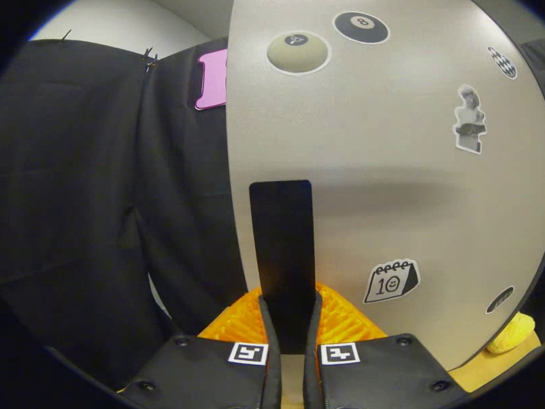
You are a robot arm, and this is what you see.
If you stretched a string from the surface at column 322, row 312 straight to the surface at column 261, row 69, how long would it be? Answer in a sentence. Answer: distance from the surface at column 322, row 312 to the surface at column 261, row 69 is roughly 18.6 cm
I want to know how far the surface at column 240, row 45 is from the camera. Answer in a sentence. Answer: Relative to the camera, the surface at column 240, row 45 sits at a depth of 13.2 cm.
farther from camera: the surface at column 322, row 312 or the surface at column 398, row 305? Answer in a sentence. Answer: Of the surface at column 322, row 312 and the surface at column 398, row 305, the one farther from the camera is the surface at column 398, row 305.
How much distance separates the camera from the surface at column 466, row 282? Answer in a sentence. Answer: The distance from the camera to the surface at column 466, row 282 is 12.4 cm.
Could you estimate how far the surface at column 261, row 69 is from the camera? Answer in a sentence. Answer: Seen from the camera, the surface at column 261, row 69 lies at a depth of 13.2 cm.
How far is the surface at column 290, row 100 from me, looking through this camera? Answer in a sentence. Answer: From the viewpoint of this photo, the surface at column 290, row 100 is 13.1 cm away.
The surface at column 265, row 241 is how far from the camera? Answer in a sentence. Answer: The z-distance from the camera to the surface at column 265, row 241 is 11.5 cm.
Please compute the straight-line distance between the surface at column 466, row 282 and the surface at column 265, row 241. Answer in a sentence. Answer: The direct distance between the surface at column 466, row 282 and the surface at column 265, row 241 works out to 18.6 cm.
